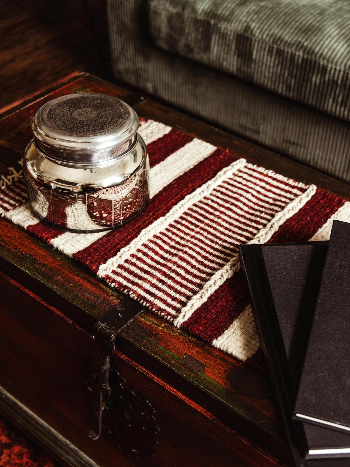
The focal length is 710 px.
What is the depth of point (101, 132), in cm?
60.2
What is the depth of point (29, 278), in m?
0.622
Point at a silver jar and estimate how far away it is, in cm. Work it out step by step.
Pixel: (87, 163)
Edge pixels: (82, 94), (90, 231)
Apparent size = √((90 − 82)² + (231 − 94)²) = 137 px
Actual size ≈ 12.1 cm
Depth = focal length × actual size / apparent size = 710 × 12.1 / 137 = 62.7 cm
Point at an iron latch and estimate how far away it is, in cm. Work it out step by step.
Pixel: (107, 351)
Edge pixels: (90, 436), (123, 299)
Apparent size = √((123 − 90)² + (436 − 299)²) = 141 px
Actual size ≈ 11.7 cm
Depth = focal length × actual size / apparent size = 710 × 11.7 / 141 = 58.9 cm
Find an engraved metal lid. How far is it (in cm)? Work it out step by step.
Pixel: (84, 128)
Edge pixels: (32, 131), (138, 125)
Apparent size = √((138 − 32)² + (131 − 125)²) = 106 px
Actual size ≈ 9.1 cm
Depth = focal length × actual size / apparent size = 710 × 9.1 / 106 = 61.0 cm
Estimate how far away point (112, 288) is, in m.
0.608
